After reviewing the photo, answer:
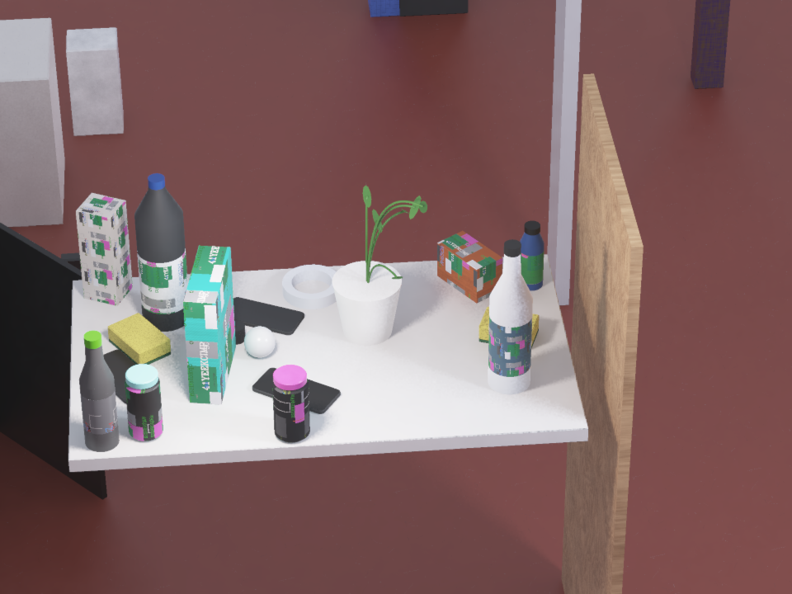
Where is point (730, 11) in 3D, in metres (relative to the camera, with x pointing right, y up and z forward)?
(0.957, 0.816, 7.434)

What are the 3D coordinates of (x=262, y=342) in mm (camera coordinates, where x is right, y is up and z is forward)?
(-241, -83, 4695)

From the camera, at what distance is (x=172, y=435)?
4553 mm

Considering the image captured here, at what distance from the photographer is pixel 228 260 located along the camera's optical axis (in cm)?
460.3

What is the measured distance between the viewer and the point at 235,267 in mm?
6430

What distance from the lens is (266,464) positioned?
5818 mm

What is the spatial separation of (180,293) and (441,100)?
2.411 m

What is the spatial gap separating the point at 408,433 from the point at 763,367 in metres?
1.755

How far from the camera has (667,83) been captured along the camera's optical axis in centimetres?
712.0

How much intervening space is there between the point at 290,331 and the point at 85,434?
47.3 centimetres

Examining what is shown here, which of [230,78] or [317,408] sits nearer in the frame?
[317,408]

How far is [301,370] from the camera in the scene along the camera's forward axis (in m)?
4.486

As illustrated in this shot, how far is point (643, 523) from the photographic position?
564.8 centimetres

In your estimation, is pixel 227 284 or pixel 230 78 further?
pixel 230 78

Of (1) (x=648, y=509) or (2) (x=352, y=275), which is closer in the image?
(2) (x=352, y=275)

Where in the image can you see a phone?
(266, 316)

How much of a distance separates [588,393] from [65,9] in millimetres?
3026

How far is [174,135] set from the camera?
692.1 centimetres
